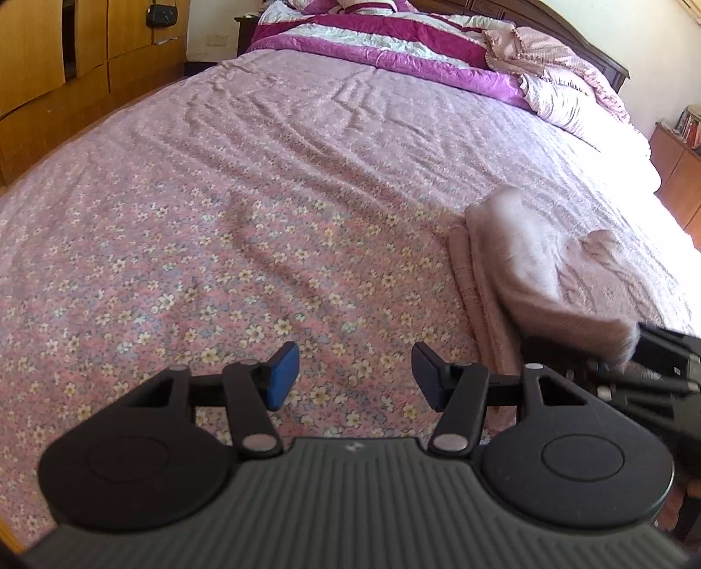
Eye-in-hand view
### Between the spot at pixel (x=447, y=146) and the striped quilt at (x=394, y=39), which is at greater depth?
the striped quilt at (x=394, y=39)

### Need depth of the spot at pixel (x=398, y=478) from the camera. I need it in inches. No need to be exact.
approx. 2 in

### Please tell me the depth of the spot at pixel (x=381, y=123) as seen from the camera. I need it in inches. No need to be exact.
approx. 21 in

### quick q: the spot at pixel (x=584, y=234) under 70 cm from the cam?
yes

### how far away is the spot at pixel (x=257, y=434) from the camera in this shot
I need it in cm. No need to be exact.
approx. 6 cm

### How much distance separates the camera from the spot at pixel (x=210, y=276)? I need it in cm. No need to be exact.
approx. 22 cm

